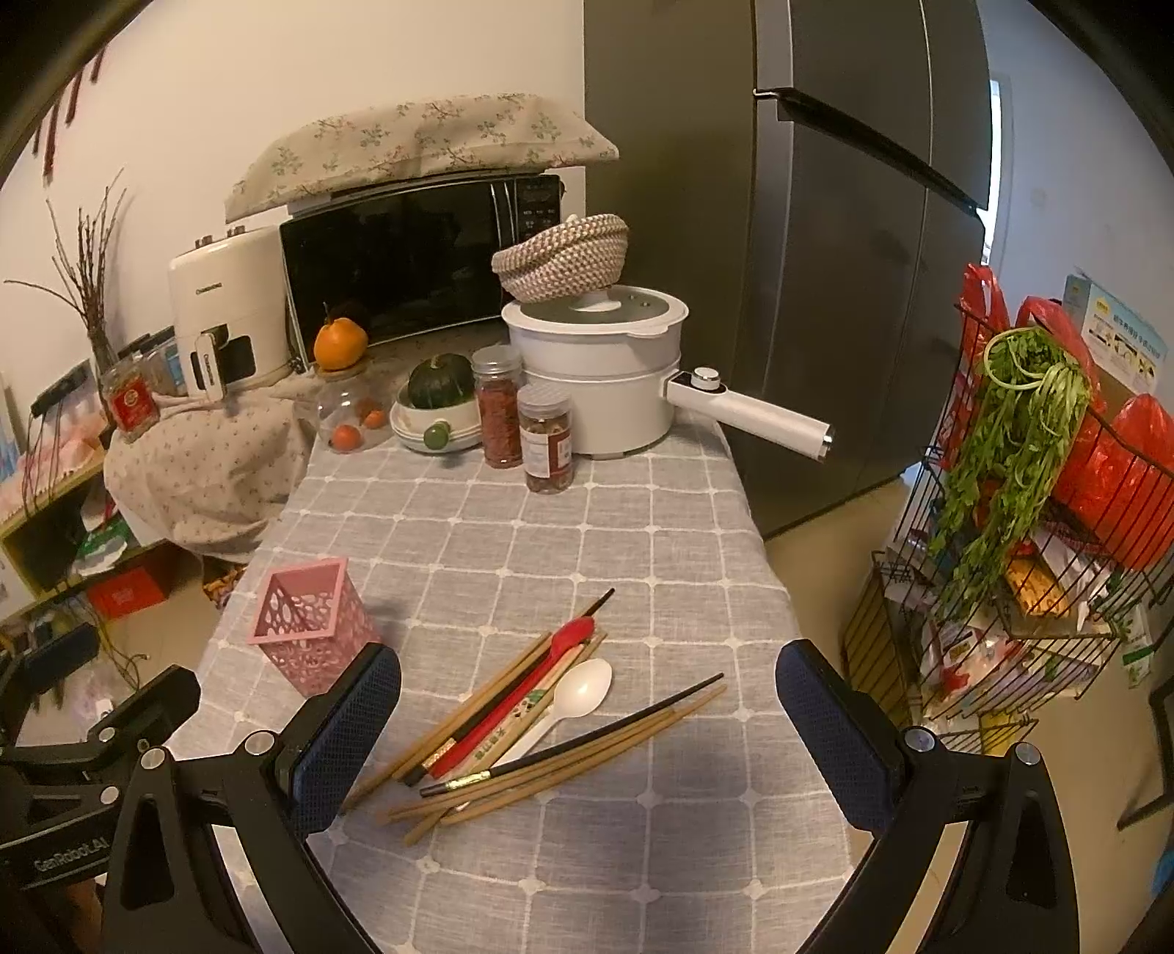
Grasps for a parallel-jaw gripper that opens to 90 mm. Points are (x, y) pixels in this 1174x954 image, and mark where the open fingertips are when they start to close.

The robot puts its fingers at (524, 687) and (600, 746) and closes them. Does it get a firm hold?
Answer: No

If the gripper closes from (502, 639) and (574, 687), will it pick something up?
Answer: No

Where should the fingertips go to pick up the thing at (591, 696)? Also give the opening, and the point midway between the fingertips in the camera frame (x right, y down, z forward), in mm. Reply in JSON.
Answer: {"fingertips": [[556, 671], [615, 707]], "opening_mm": 56, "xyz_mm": [-4, 133, 331]}

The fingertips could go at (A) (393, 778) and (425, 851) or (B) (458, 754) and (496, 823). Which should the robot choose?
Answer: B

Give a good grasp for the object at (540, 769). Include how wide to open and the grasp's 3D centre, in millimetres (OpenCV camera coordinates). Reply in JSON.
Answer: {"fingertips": [[467, 761], [495, 812]], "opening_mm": 45, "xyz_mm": [-76, 188, 268]}

